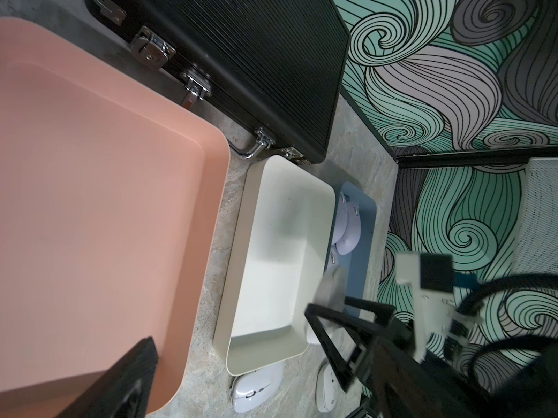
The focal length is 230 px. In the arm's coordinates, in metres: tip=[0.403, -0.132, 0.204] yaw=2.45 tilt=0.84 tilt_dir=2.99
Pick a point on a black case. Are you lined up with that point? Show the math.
Black case: at (265, 48)
Where the gripper would land if lowered vertically: (130, 256)
Offset right in the picture ≈ 0.122 m
Offset up in the picture ≈ 0.204 m
Picture right, in the arm's axes = (cos(yaw), sin(yaw)) = (cos(2.45), sin(2.45)) = (-0.770, 0.638)
Picture up, in the arm's axes = (-sin(yaw), cos(yaw)) = (-0.638, -0.770)
Move = offset right × picture right + offset up × picture up = 0.122 × (-0.770, 0.638) + 0.204 × (-0.638, -0.770) = (-0.224, -0.079) m
New position = tip + move = (0.403, -0.132) + (-0.224, -0.079) = (0.179, -0.211) m
Distance to move = √((-0.224)² + (-0.079)²) = 0.238 m
Lined up (within 0.02 m)? 0.238 ≥ 0.02, so no
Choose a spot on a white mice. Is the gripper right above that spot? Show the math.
White mice: at (256, 385)
Where the gripper would land if lowered vertically: (130, 256)
Offset right in the picture ≈ 0.156 m
Offset up in the picture ≈ -0.207 m
Picture right, in the arm's axes = (cos(yaw), sin(yaw)) = (cos(2.45), sin(2.45)) = (-0.770, 0.638)
Picture up, in the arm's axes = (-sin(yaw), cos(yaw)) = (-0.638, -0.770)
Move = offset right × picture right + offset up × picture up = 0.156 × (-0.770, 0.638) + (-0.207) × (-0.638, -0.770) = (0.012, 0.259) m
New position = tip + move = (0.403, -0.132) + (0.012, 0.259) = (0.415, 0.127) m
Distance to move = √(0.012² + 0.259²) = 0.259 m
Lined up (within 0.02 m)? 0.259 ≥ 0.02, so no
